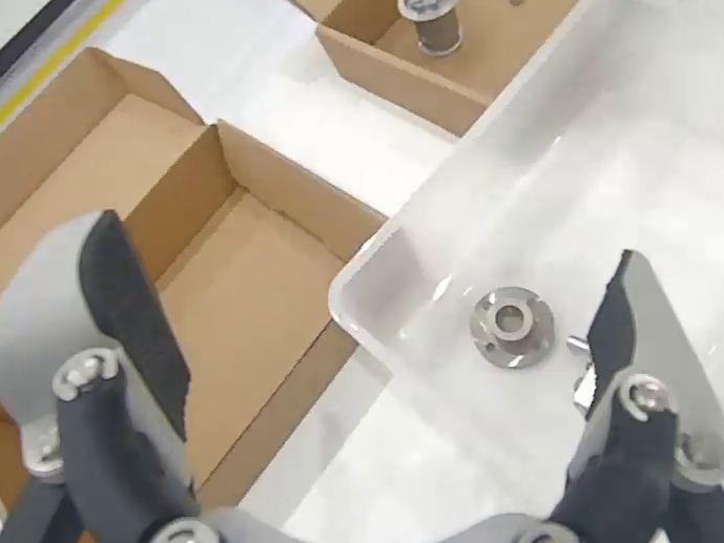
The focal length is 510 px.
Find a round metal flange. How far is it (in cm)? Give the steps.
Location: (513, 325)
Edge pixels: (471, 327), (554, 327)
Apparent span = 554 - 471 = 83 px
Physical span ≈ 5.4 cm
Depth = focal length × physical span / apparent span = 510 × 5.4 / 83 = 33.2 cm
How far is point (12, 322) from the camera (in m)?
0.084
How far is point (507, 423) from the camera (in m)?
0.316
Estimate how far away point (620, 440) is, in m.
0.077
